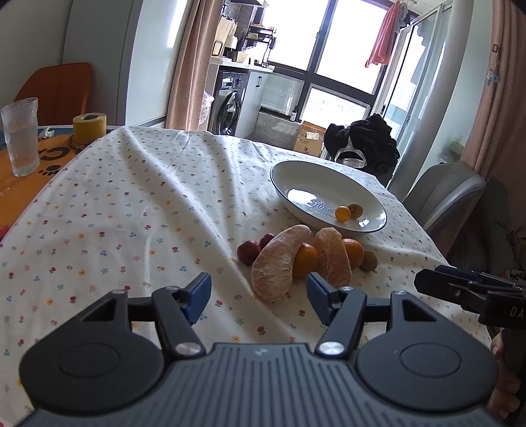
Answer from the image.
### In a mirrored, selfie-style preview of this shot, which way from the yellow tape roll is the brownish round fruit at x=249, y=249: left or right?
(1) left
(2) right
(1)

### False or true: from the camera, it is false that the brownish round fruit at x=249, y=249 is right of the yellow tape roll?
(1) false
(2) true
(1)

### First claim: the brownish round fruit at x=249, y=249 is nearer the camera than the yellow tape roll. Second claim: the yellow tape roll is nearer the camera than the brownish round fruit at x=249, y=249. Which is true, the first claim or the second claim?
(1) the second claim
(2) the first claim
(2)

